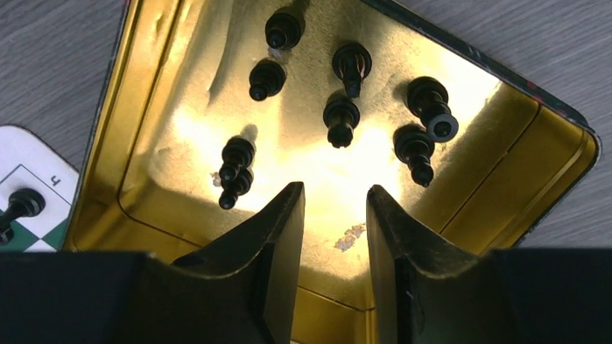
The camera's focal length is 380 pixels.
Say whether the arm needs to shift left or right to align with the board near (16, 163).
Answer: left
From the camera, how far is the board near (16, 163)? (in centimetres) Roughly is fine. Just the number.
Answer: 21
